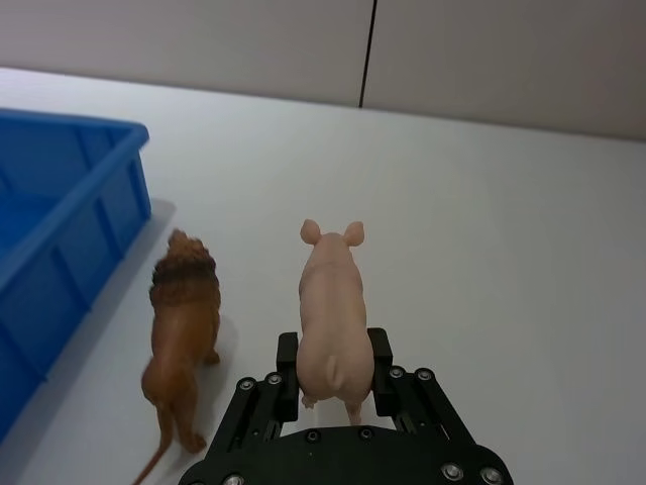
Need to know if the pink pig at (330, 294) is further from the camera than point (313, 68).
no
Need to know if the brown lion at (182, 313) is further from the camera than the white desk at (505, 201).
no
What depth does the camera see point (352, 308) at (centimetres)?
From the lens, point (352, 308) is about 15.8 centimetres away.
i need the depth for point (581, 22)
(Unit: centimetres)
The distance between the lens and point (581, 22) is 42.6 centimetres.
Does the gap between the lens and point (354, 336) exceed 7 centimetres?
yes
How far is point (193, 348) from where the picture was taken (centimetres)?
The camera is separated from point (193, 348) by 18.1 centimetres.
